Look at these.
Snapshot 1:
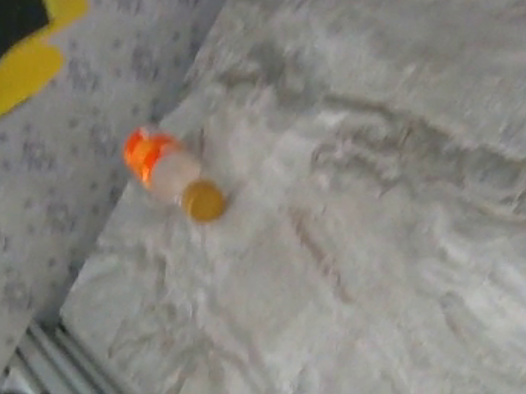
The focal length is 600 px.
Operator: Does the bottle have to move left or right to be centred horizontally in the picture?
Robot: right
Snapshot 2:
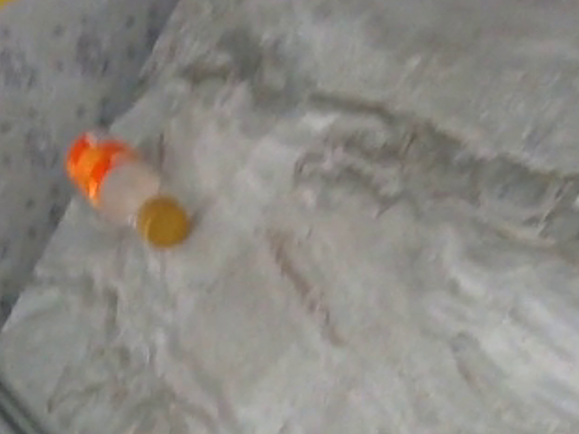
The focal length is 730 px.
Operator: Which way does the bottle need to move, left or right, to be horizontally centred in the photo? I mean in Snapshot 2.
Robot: right
